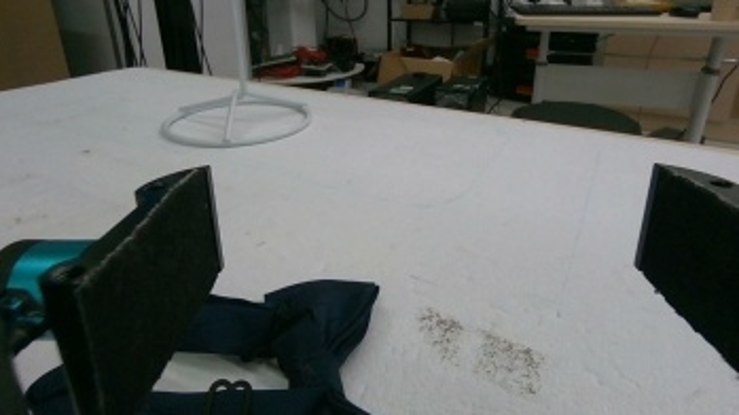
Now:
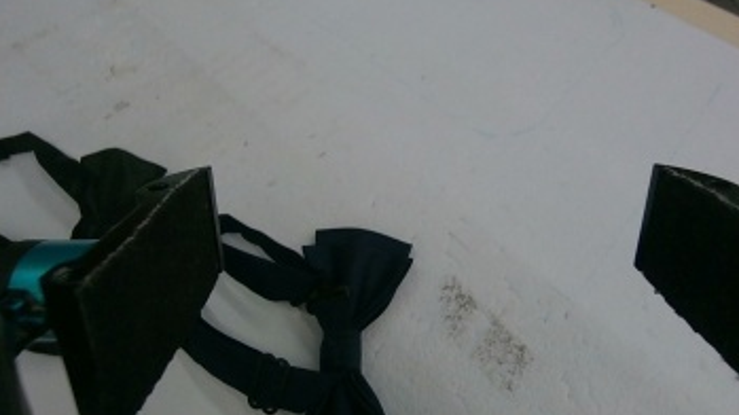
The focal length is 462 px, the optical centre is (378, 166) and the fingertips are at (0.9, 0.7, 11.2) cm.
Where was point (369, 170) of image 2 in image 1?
[314, 246]
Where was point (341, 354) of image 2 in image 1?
[315, 374]
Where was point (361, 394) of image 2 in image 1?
[350, 414]
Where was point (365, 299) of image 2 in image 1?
[334, 331]
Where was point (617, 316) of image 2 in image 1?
[609, 304]
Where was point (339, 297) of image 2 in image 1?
[306, 319]
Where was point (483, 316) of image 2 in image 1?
[473, 334]
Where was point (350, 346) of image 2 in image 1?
[326, 366]
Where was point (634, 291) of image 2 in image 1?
[612, 281]
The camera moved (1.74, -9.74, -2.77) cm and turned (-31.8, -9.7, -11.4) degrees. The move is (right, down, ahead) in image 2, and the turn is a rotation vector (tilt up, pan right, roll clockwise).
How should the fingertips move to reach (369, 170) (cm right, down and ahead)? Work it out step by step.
In image 1: (314, 246)
Lens distortion: small
With the camera's turn undone = (314, 246) rotated by (31.8, 9.7, 11.4) degrees = (404, -26)
Disparity in y = -26 − 170 = -196 px
Pixels from centre = -26 − 166 = -192 px
Depth = (focal length × move down − pixels from centre × move ahead) ÷ disparity = (462 × (-9.74) − (-192) × (-2.77)) ÷ (-196) = (-4499.88 − 531.84) ÷ (-196) = -5031.72 ÷ (-196) = 25.7 cm
Right of the camera = (x − centre x) × depth ÷ focal length = (369 − 378) × 25.7 ÷ 462 = -0.5 cm
Down from the camera = (y − centre y) × depth ÷ focal length = (170 − 166) × 25.7 ÷ 462 = 0.2 cm
From the fingertips = (right, down, depth) − fingertips = (-0.5, 0.2, 25.7) − (0.9, 0.7, 11.2) = (-1.4, -0.5, 14.5) cm
Between the fingers? no
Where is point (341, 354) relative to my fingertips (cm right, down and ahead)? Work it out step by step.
In image 1: (315, 374)
Lens distortion: small
With the camera's turn undone = (315, 374) rotated by (31.8, 9.7, 11.4) degrees = (385, 98)
Disparity in y = 98 − 354 = -256 px
Pixels from centre = 98 − 166 = -68 px
Depth = (focal length × move down − pixels from centre × move ahead) ÷ disparity = (462 × (-9.74) − (-68) × (-2.77)) ÷ (-256) = (-4499.88 − 188.36) ÷ (-256) = -4688.24 ÷ (-256) = 18.3 cm
Right of the camera = (x − centre x) × depth ÷ focal length = (341 − 378) × 18.3 ÷ 462 = -1.5 cm
Down from the camera = (y − centre y) × depth ÷ focal length = (354 − 166) × 18.3 ÷ 462 = 7.4 cm
From the fingertips = (right, down, depth) − fingertips = (-1.5, 7.4, 18.3) − (0.9, 0.7, 11.2) = (-2.4, 6.7, 7.1) cm
Between the fingers? no
